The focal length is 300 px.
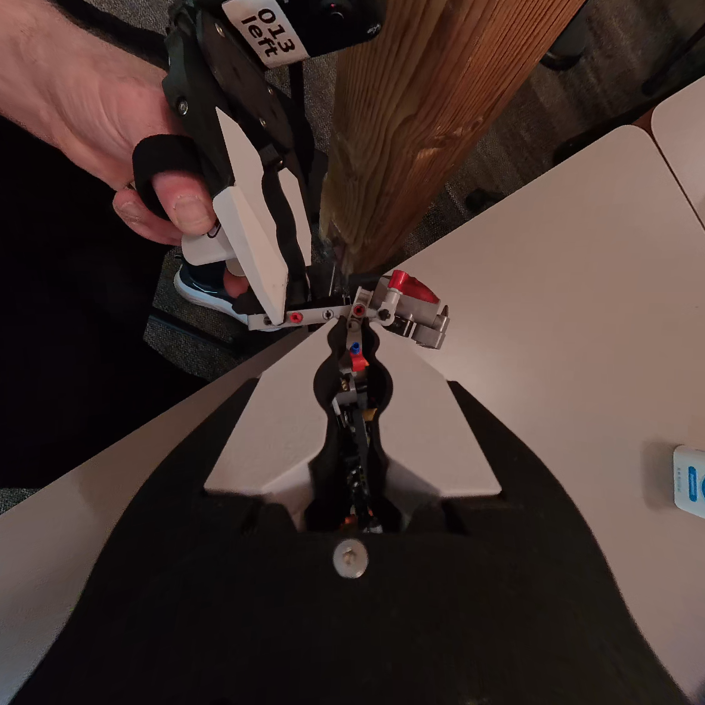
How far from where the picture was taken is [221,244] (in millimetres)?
155

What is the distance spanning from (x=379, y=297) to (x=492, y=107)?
41.8 cm

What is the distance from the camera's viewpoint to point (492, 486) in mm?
65

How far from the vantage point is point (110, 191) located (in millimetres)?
341

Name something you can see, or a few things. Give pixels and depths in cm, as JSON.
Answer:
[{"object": "wooden post", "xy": [422, 108], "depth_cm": 32.5}, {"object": "white table", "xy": [558, 302], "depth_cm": 23.6}]

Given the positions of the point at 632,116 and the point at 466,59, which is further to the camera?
the point at 632,116

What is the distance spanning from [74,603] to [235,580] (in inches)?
9.41

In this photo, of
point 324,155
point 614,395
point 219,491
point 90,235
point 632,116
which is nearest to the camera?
point 219,491

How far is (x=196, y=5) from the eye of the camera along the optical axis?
14.8 centimetres

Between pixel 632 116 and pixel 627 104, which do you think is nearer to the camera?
pixel 632 116

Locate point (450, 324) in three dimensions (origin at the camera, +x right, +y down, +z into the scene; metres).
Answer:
(0.074, -0.021, 0.225)

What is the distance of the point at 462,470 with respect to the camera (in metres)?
0.068

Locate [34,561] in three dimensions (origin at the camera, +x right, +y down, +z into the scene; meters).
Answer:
(-0.193, 0.127, 0.185)

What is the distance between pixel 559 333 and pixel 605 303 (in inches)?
1.92

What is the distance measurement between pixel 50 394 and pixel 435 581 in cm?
42.0

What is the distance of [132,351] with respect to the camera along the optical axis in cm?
39.2

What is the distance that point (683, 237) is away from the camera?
25.4 cm

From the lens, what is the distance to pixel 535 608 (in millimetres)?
44
